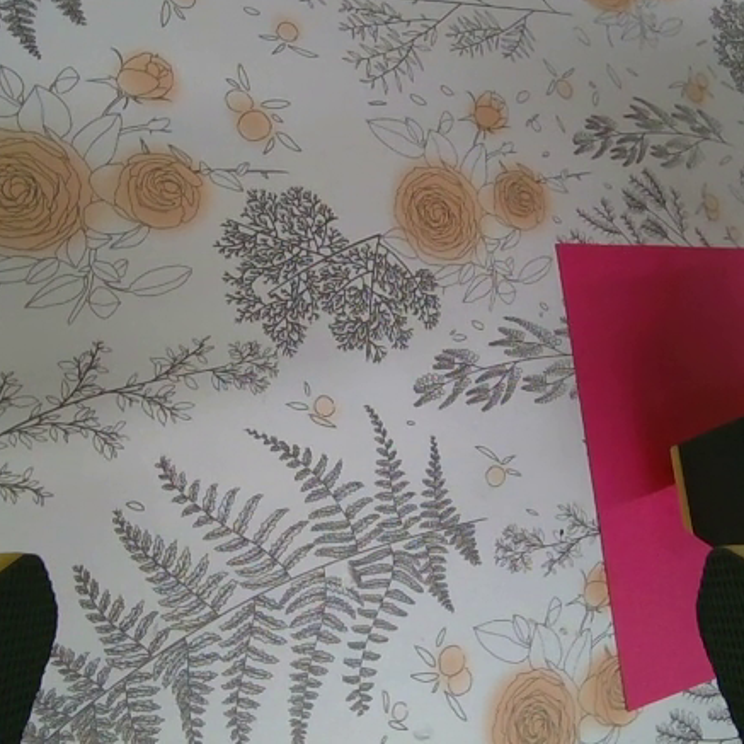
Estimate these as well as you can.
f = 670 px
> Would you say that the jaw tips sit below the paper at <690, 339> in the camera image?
yes
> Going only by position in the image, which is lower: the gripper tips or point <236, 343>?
the gripper tips
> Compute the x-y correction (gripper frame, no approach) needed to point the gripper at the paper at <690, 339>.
right by 15.1cm, down by 6.4cm
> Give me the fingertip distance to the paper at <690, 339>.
26.5cm
